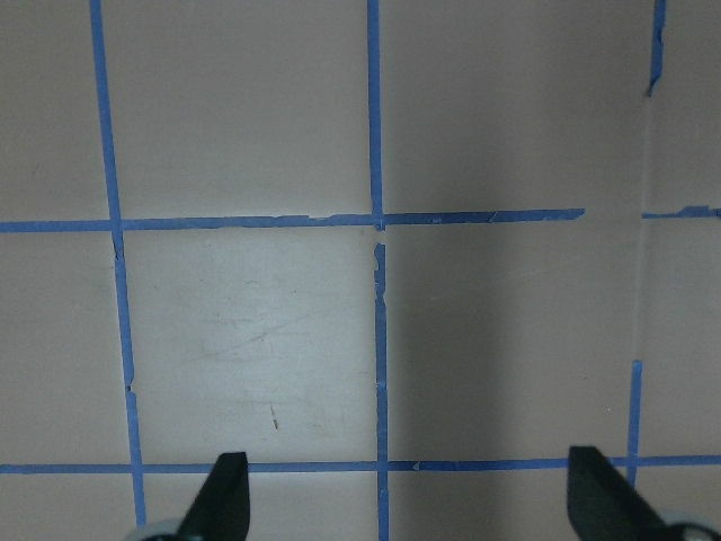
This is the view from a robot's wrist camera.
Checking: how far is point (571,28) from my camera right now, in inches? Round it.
17 inches
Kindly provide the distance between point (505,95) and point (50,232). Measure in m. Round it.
0.42 metres
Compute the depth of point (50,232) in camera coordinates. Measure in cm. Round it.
48 centimetres
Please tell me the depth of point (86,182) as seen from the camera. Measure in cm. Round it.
47 centimetres
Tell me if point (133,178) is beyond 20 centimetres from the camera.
yes
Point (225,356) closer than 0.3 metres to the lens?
no
